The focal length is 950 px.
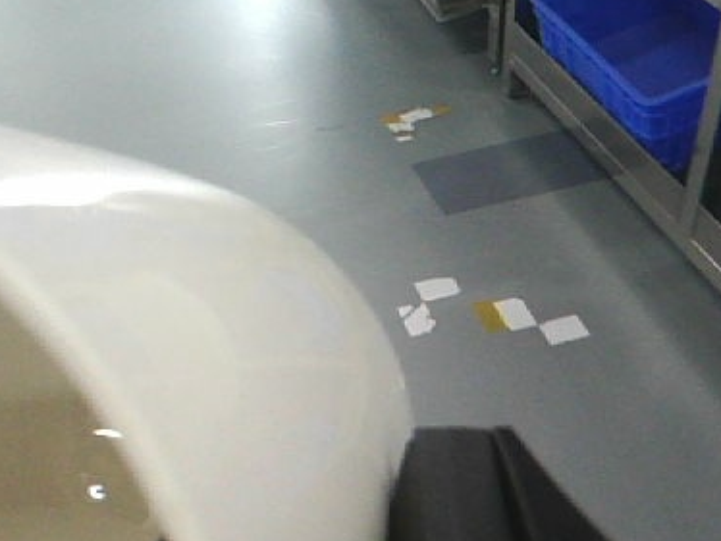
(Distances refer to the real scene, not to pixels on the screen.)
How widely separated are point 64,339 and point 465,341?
1386 millimetres

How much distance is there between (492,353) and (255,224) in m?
1.321

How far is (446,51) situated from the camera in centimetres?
209.8

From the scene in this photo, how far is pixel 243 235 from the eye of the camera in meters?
0.115

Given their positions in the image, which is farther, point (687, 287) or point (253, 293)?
point (687, 287)

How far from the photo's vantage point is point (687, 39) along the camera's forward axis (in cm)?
170.9

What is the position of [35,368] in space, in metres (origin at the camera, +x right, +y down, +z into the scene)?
(-0.055, 0.017, 0.163)

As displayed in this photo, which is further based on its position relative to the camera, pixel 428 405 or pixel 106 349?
pixel 428 405

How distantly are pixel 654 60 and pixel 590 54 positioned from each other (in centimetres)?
21.3

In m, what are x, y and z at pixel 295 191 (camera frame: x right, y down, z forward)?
(-0.121, -0.148, 1.757)

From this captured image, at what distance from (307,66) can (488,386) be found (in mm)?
988

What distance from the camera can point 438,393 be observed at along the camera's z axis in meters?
1.375

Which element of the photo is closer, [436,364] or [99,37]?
[436,364]

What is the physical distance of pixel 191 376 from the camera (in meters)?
0.086

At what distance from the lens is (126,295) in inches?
3.44

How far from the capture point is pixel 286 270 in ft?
0.380

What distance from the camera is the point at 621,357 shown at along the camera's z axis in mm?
1406

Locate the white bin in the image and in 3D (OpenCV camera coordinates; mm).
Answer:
[31,389], at (-57, 21, 165)
